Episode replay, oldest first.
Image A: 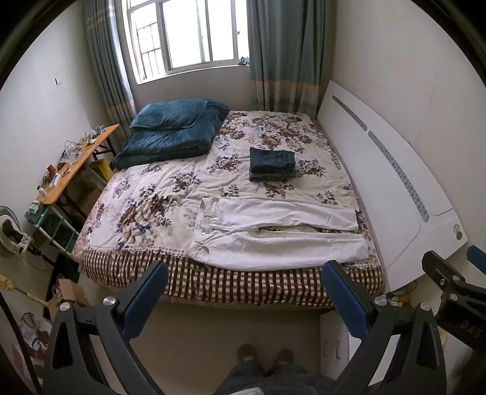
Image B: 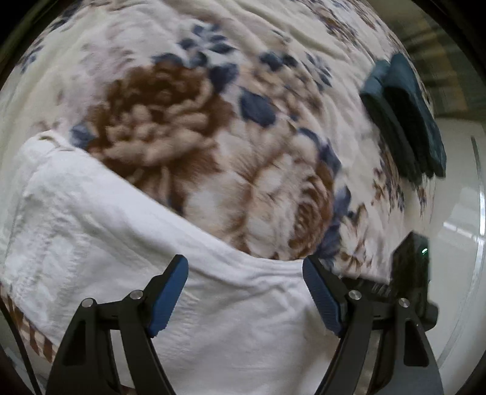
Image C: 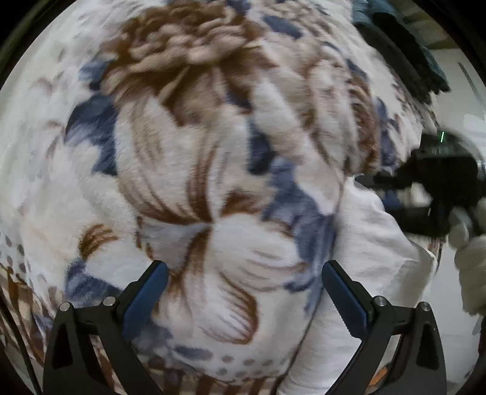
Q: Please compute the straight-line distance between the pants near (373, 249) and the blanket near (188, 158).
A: The distance is about 0.174 m.
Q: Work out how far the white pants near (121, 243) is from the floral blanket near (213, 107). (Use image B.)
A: The distance is about 0.151 m.
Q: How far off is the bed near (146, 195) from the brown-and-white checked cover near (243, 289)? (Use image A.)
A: The distance is about 0.827 m.
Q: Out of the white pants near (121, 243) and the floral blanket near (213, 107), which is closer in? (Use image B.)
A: The white pants is closer.
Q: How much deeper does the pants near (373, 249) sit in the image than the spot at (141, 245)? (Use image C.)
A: My estimate is 0.037 m.
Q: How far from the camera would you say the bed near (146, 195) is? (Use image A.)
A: I'd say 1.063 m.
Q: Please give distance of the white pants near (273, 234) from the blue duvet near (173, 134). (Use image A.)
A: 1.079 m or so.
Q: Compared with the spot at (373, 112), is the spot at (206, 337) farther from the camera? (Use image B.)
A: No.
